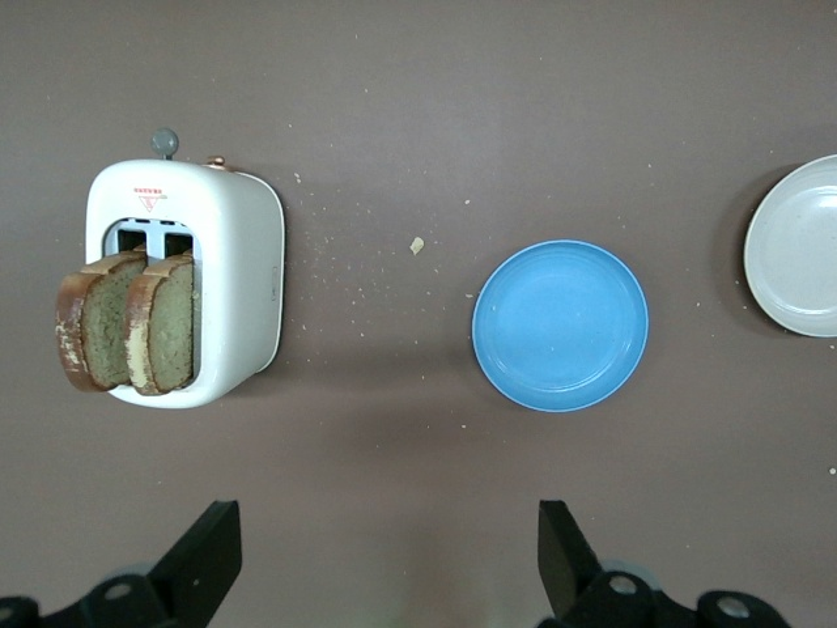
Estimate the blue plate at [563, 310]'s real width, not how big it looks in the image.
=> 0.198 m wide.
